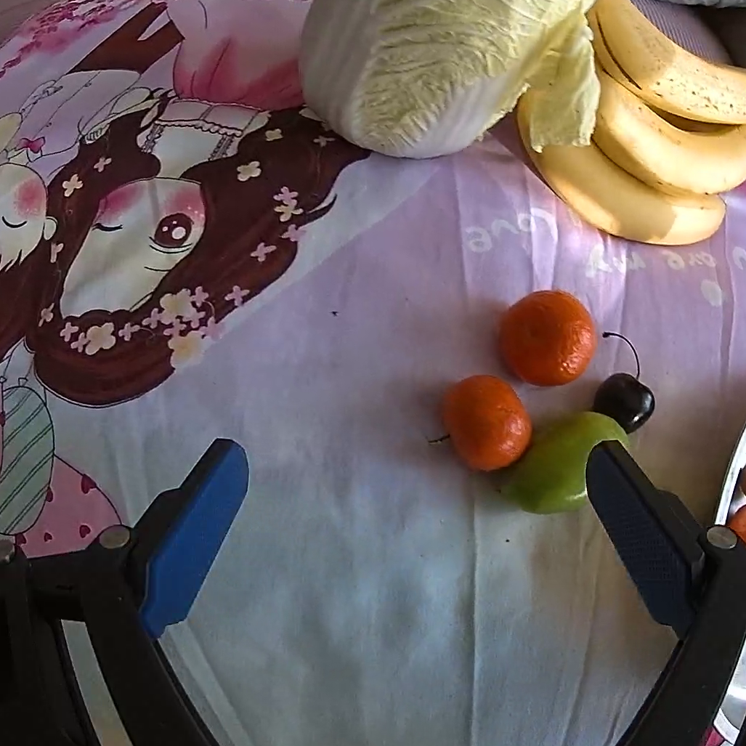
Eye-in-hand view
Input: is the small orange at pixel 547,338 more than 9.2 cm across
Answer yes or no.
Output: No.
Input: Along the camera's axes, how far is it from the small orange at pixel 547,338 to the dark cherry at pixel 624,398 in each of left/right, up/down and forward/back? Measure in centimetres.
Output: right by 4.0, down by 2.7, forward by 0.9
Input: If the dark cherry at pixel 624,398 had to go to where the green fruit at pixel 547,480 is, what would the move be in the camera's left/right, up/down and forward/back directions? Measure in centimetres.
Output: left by 4.2, down by 2.5, back by 2.5
